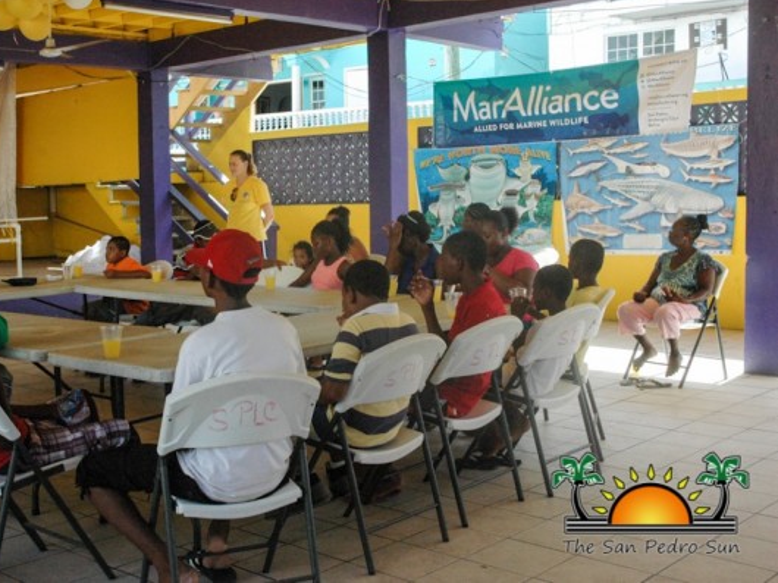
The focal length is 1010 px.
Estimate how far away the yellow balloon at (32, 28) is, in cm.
652.7
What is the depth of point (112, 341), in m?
3.85
